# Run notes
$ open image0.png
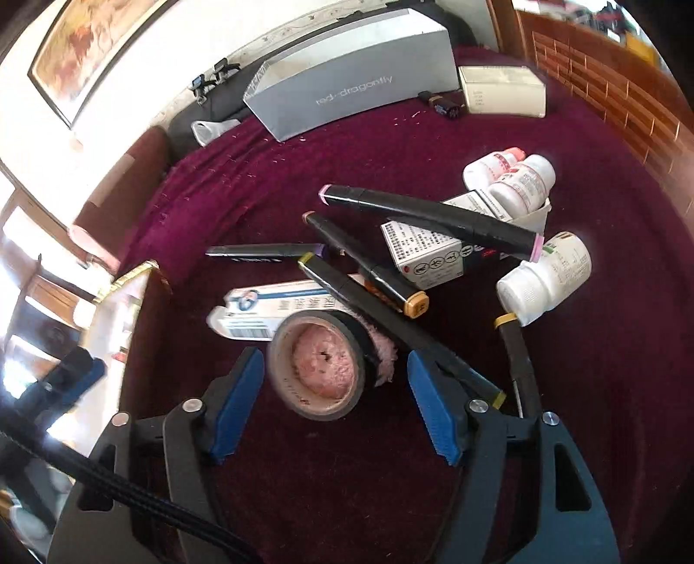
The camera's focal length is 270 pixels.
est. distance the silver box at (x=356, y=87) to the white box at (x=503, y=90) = 18.4 cm
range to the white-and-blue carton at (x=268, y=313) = 18.0 cm
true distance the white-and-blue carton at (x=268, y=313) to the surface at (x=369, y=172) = 16.3 cm
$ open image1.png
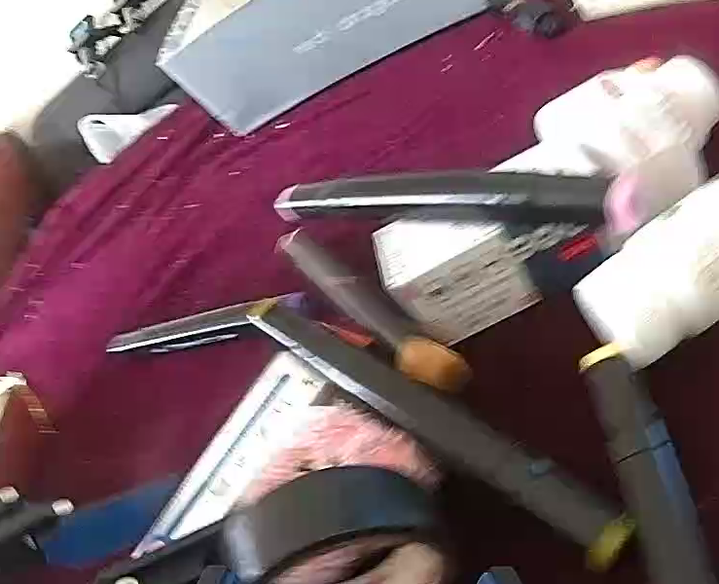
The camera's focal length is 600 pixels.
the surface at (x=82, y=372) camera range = 37.1 cm
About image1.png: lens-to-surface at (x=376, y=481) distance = 12.8 cm
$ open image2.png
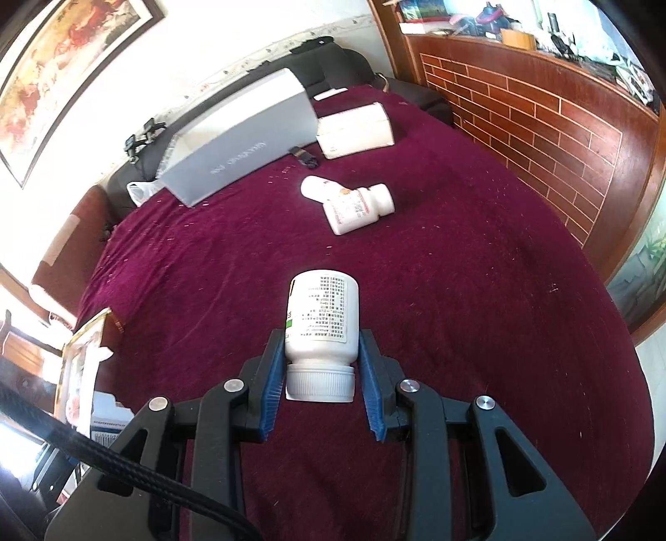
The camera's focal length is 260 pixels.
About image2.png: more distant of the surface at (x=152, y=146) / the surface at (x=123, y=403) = The surface at (x=152, y=146)
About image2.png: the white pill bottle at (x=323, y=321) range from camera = 10.2 cm
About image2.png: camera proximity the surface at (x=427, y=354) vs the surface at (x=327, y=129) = The surface at (x=427, y=354)
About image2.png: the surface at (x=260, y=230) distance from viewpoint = 30.5 cm
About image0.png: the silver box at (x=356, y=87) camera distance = 27.5 cm
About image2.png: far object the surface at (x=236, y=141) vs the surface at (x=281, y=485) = The surface at (x=236, y=141)
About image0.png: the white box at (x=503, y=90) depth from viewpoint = 18.8 cm
